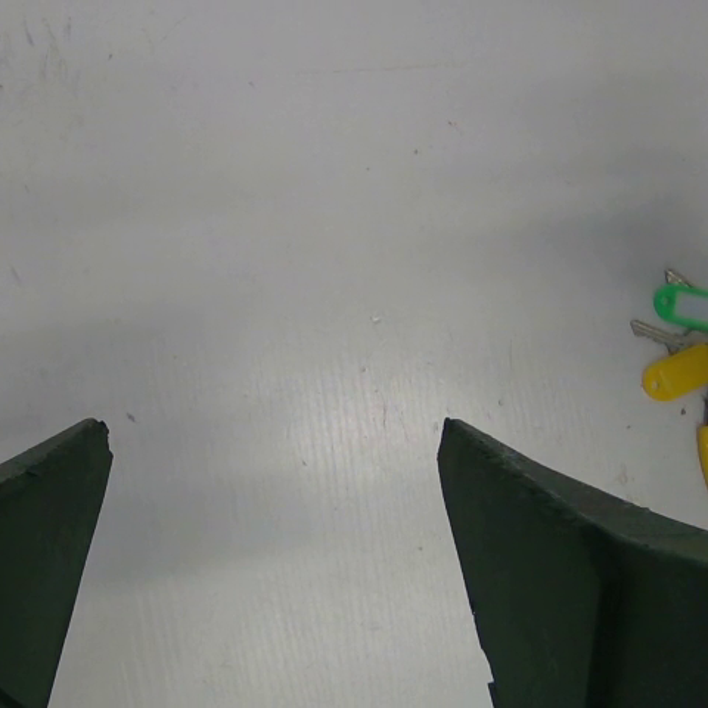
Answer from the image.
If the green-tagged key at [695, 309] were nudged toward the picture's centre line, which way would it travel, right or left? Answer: left
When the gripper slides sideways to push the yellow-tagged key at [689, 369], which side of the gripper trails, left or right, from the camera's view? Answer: left
